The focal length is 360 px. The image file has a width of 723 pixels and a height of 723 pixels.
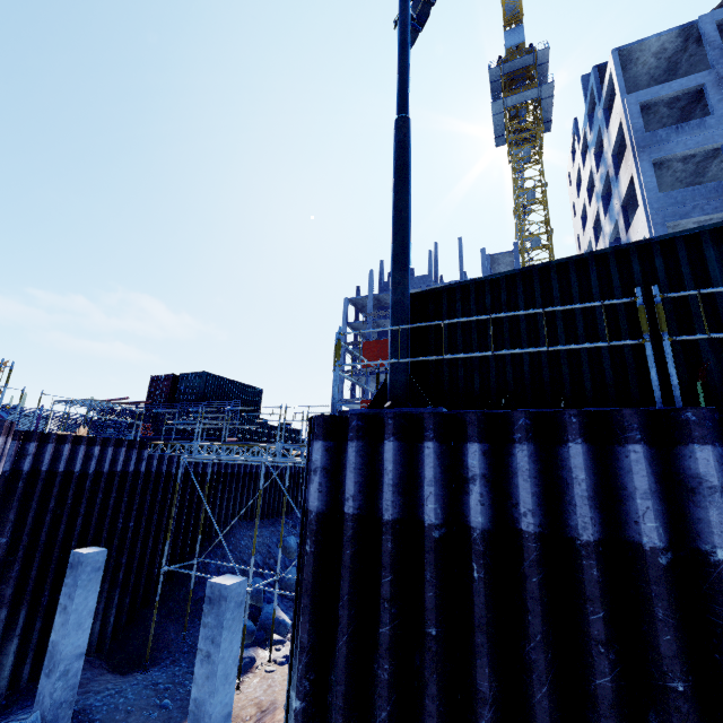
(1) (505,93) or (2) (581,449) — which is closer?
(2) (581,449)

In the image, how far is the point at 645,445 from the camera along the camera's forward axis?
346cm

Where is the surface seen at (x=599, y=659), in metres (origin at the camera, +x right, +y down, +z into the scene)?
(2.08, 2.60, 3.16)

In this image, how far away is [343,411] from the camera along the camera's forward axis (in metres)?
5.27

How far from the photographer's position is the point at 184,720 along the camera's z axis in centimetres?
996

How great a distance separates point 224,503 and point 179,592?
4214mm

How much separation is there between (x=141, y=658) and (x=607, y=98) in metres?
39.3

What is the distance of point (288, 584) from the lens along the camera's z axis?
59.1 feet

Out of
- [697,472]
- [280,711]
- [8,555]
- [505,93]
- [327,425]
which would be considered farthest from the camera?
[505,93]

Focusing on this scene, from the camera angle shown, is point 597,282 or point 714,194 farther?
point 714,194

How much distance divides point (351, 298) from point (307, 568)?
51489mm

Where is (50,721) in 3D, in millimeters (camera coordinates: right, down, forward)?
(-7513, 8686, 8727)

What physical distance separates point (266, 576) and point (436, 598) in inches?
680

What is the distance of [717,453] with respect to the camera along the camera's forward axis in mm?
3256

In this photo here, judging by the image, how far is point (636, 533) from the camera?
3312 mm

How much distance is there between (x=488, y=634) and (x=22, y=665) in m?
15.5

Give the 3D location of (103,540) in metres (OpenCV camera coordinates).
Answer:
(-9.62, 6.67, 13.47)

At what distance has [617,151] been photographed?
24.1 meters

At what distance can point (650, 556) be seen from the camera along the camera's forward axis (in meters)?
3.21

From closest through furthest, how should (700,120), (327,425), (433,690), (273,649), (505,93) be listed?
(433,690), (327,425), (273,649), (700,120), (505,93)

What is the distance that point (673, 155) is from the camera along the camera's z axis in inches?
748

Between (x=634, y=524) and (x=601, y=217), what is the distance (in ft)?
103

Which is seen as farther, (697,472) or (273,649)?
(273,649)
